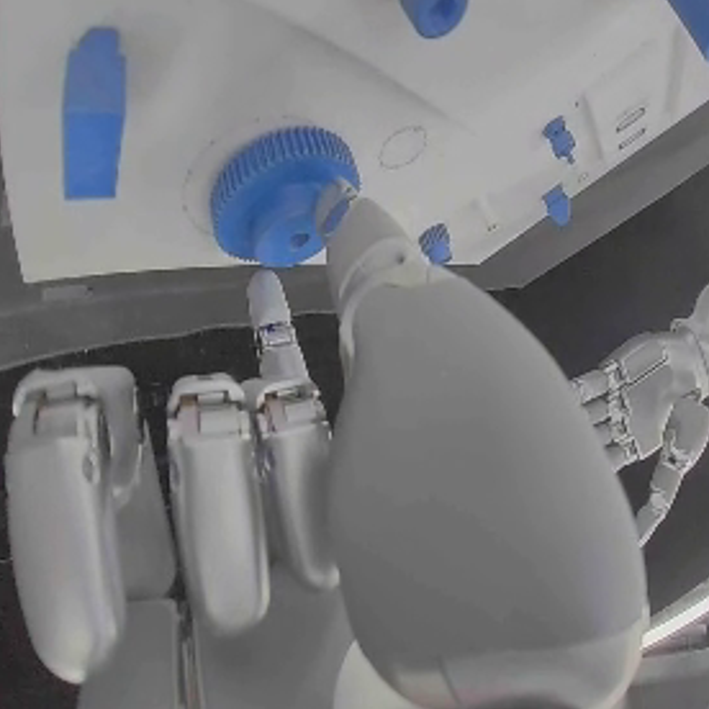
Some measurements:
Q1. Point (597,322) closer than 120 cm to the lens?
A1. yes

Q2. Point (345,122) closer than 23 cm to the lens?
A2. yes

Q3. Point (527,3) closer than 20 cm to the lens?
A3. yes

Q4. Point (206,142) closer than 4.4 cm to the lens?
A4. no

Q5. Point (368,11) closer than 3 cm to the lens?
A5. no

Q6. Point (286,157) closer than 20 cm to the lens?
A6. yes

